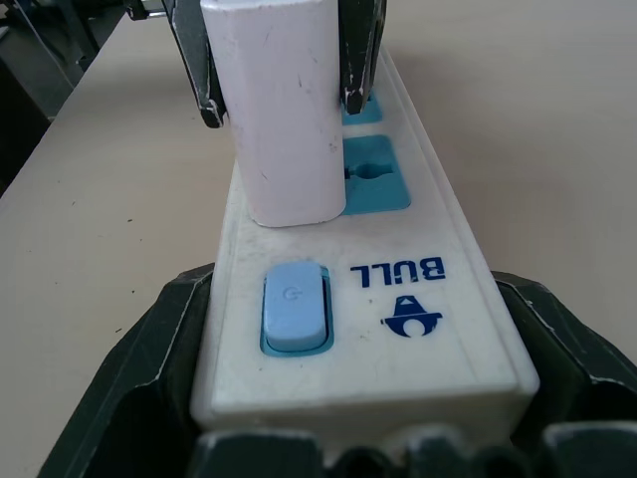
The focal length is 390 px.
How far is the strip @ x=398, y=289 to the spot at x=461, y=292? Reply in plain English.
Answer:
The vector from the strip @ x=398, y=289 to the spot at x=461, y=292 has a length of 0.011 m.
Compute the depth of the white charger @ x=284, y=110 in camera coordinates. Reply in plain English.
Answer:
The depth at the white charger @ x=284, y=110 is 0.073 m.
In the actual world, the white charger @ x=284, y=110 is how far from the spot at x=386, y=159? Reply in plain English.
Answer:
The white charger @ x=284, y=110 and the spot at x=386, y=159 are 0.041 m apart.
Looking at this photo, what's the depth of the strip @ x=398, y=289? Reply in plain English.
Answer:
The camera sees the strip @ x=398, y=289 at a depth of 0.075 m.
Give me the depth of the spot at x=461, y=292. Reply in plain English.
Answer:
The distance between the lens and the spot at x=461, y=292 is 0.073 m.
